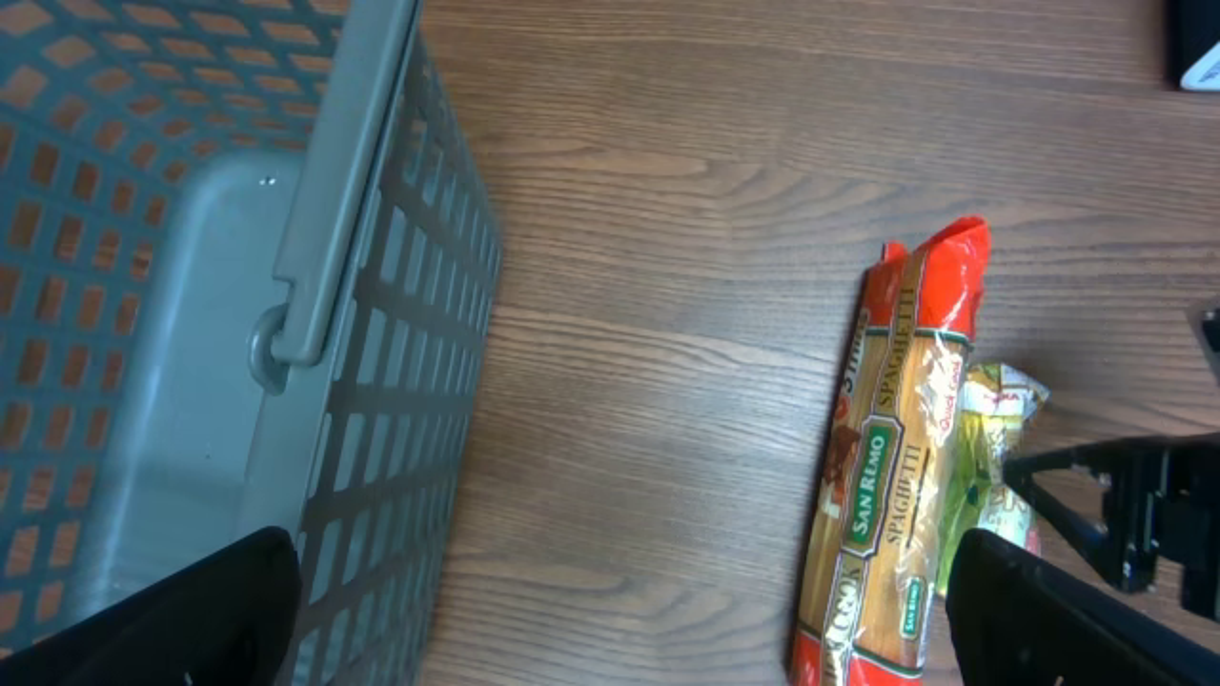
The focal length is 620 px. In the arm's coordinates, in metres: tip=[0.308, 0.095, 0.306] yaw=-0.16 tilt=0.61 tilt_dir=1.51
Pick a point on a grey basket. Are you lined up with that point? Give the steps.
Grey basket: pixel (252, 244)
Going straight down, the gripper lands at: (646, 469)
Gap right in the image ≈ -0.283 m
Gap up in the image ≈ 0.156 m
Image right, in the arm's axes = (cos(yaw), sin(yaw)) = (cos(-0.16), sin(-0.16)) = (0.987, -0.159)
Image up, in the arm's axes = (-sin(yaw), cos(yaw)) = (0.159, 0.987)
Move = gap right · image right + gap up · image up = -0.283 · (0.987, -0.159) + 0.156 · (0.159, 0.987) = (-0.255, 0.199) m
Goal = tip + move = (0.308, 0.095) + (-0.255, 0.199) = (0.053, 0.294) m
Length of the move = √((-0.255)² + 0.199²) = 0.323 m
Lined up (within 0.02 m)? 0.323 ≥ 0.02, so no
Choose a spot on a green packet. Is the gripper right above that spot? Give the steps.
Green packet: pixel (1001, 397)
Going straight down, the gripper lands at: (646, 469)
Gap right in the image ≈ 0.201 m
Gap up in the image ≈ 0.043 m
Image right, in the arm's axes = (cos(yaw), sin(yaw)) = (cos(-0.16), sin(-0.16)) = (0.987, -0.159)
Image up, in the arm's axes = (-sin(yaw), cos(yaw)) = (0.159, 0.987)
Move = gap right · image right + gap up · image up = 0.201 · (0.987, -0.159) + 0.043 · (0.159, 0.987) = (0.205, 0.010) m
Goal = tip + move = (0.308, 0.095) + (0.205, 0.010) = (0.513, 0.105) m
Length of the move = √(0.205² + 0.010²) = 0.205 m
Lined up (within 0.02 m)? 0.205 ≥ 0.02, so no
